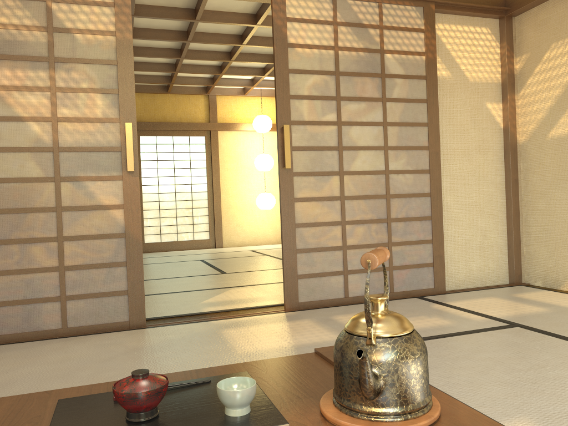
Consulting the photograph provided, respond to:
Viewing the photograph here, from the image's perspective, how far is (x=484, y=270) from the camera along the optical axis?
4.08 meters

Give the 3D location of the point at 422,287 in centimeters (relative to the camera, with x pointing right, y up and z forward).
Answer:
(106, -57, 378)

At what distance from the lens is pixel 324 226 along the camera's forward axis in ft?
11.5

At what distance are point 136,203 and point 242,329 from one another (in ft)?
3.39

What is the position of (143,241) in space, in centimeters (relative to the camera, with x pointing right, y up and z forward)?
(-255, -52, 891)

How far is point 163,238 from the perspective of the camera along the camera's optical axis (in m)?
9.04

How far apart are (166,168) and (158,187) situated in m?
0.38

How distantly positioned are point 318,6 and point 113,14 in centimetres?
140

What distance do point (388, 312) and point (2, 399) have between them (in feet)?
2.71

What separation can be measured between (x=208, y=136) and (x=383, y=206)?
20.3 feet

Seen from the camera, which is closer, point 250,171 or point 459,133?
point 459,133

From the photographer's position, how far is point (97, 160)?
9.99 feet

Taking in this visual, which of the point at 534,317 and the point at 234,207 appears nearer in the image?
the point at 534,317

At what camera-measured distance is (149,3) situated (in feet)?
17.8

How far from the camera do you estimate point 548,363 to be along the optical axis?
6.96 ft

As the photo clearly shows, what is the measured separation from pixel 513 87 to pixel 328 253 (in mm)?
2147

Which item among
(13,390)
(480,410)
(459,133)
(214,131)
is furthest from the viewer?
(214,131)

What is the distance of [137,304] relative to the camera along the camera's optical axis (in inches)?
122

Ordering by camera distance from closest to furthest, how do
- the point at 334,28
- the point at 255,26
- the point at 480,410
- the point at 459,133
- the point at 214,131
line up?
the point at 480,410 < the point at 334,28 < the point at 459,133 < the point at 255,26 < the point at 214,131

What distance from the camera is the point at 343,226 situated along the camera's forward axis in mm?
3561

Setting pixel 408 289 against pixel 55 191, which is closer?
pixel 55 191

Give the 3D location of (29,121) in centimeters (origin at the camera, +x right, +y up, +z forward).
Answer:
(-151, 55, 292)

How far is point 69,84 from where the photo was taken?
118 inches
